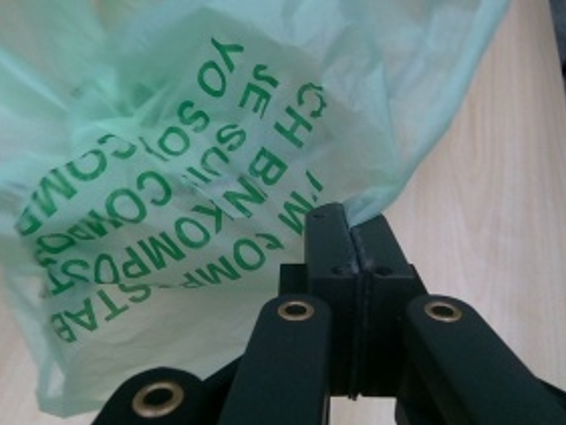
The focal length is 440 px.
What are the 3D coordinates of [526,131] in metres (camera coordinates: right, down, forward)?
(0.171, -0.056, 0.297)

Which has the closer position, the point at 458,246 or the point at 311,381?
the point at 311,381

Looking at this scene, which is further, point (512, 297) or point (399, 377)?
point (512, 297)

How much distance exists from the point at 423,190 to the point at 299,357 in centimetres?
23.6

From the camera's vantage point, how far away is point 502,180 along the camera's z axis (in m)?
0.28

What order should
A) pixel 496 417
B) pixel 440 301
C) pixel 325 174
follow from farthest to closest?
pixel 325 174 → pixel 440 301 → pixel 496 417

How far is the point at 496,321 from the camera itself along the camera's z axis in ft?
0.76

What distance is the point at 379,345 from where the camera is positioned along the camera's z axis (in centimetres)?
8.2

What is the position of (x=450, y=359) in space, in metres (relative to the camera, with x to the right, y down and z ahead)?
(0.023, 0.020, 0.060)

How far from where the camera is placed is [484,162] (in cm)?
28.6

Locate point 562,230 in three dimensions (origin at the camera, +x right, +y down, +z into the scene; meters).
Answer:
(0.170, 0.011, 0.257)

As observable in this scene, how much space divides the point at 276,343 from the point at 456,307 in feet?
0.10

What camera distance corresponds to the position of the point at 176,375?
0.205ft

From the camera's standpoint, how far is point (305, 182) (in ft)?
0.49

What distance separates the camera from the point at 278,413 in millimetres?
53

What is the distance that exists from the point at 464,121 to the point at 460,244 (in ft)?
0.33

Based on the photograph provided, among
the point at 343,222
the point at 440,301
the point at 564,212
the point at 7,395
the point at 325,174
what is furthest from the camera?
the point at 564,212

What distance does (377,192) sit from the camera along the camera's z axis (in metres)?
0.13

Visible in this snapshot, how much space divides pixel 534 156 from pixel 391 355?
0.858 feet

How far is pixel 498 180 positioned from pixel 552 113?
78 millimetres

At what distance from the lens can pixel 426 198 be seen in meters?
0.28

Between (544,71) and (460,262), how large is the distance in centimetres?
18.5

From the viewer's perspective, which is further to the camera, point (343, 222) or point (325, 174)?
point (325, 174)
